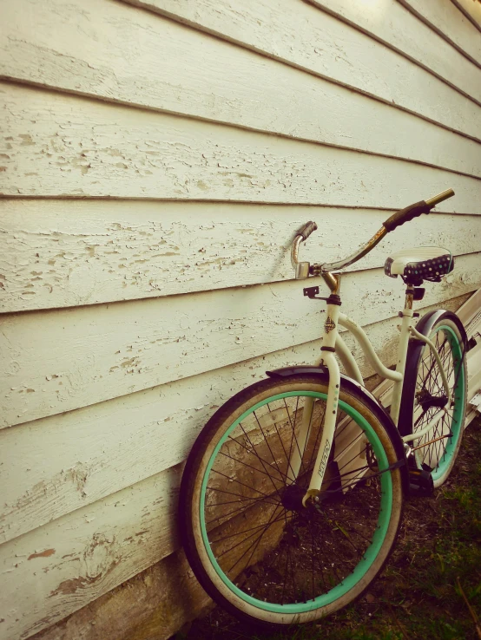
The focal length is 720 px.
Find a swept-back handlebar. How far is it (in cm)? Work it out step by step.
Pixel: (364, 248)
Opposite edges: (293, 265), (452, 194)
Size in pixels = √((452 - 293)² + (265 - 194)²) = 174 px
Real size ≈ 42.4 cm
Depth = focal length × real size / size in pixels = 720 × 42.4 / 174 = 175.4 cm
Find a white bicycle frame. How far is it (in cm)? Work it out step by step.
Pixel: (355, 373)
Opposite edges: (303, 501), (409, 295)
Size in pixels = √((409 - 303)² + (501 - 295)²) = 232 px
Real size ≈ 61.2 cm
Depth = focal length × real size / size in pixels = 720 × 61.2 / 232 = 189.9 cm
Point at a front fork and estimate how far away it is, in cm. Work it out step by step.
Pixel: (328, 407)
Opposite edges: (304, 506), (335, 304)
Size in pixels = √((335 - 304)² + (506 - 304)²) = 204 px
Real size ≈ 52.2 cm
Depth = focal length × real size / size in pixels = 720 × 52.2 / 204 = 184.2 cm
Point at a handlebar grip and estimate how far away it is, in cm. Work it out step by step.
Pixel: (406, 215)
Opposite edges: (384, 226), (428, 205)
Size in pixels = √((428 - 384)² + (226 - 205)²) = 49 px
Real size ≈ 11.6 cm
Depth = focal length × real size / size in pixels = 720 × 11.6 / 49 = 170.4 cm
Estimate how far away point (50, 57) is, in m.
1.401
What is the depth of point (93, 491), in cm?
160.6
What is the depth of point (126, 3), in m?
1.492
